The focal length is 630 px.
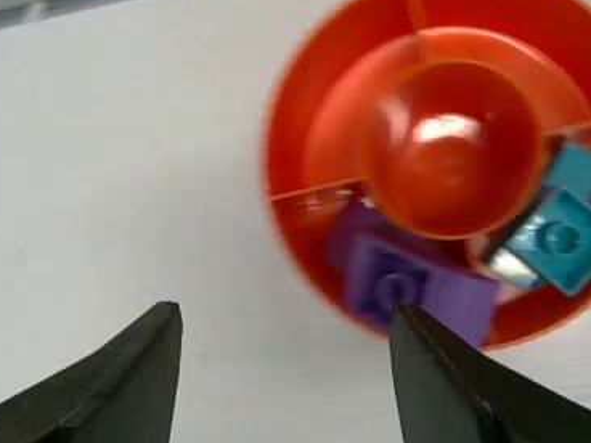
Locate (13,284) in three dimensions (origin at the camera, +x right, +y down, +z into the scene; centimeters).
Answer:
(-17.4, 3.9, 38.8)

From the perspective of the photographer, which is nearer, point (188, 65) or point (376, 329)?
point (376, 329)

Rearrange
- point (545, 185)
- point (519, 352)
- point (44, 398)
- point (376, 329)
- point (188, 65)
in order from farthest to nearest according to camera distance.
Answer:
point (188, 65), point (519, 352), point (545, 185), point (376, 329), point (44, 398)

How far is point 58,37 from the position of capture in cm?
38.5

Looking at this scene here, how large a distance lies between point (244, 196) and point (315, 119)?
0.072 metres

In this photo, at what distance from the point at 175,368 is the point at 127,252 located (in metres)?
0.241

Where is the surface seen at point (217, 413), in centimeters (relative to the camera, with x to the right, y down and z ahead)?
(-4.4, 10.8, 35.6)

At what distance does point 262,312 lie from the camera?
352 mm

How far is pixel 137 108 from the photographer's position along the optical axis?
37.2 cm

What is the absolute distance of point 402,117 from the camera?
27.3 cm

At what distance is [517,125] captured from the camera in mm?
234

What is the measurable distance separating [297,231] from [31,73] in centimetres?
22.5

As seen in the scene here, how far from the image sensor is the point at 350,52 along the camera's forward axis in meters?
0.287

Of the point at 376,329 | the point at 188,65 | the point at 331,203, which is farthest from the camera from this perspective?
the point at 188,65

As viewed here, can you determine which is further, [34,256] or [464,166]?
[34,256]

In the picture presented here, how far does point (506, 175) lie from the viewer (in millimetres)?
258

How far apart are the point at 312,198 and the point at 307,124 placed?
47 mm

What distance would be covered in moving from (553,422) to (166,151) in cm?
31.7

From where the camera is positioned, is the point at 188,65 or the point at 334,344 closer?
the point at 334,344

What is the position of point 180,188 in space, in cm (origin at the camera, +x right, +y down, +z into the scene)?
(-6.6, -1.9, 36.4)

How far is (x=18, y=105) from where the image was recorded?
15.37 inches

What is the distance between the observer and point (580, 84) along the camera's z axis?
28.3 centimetres
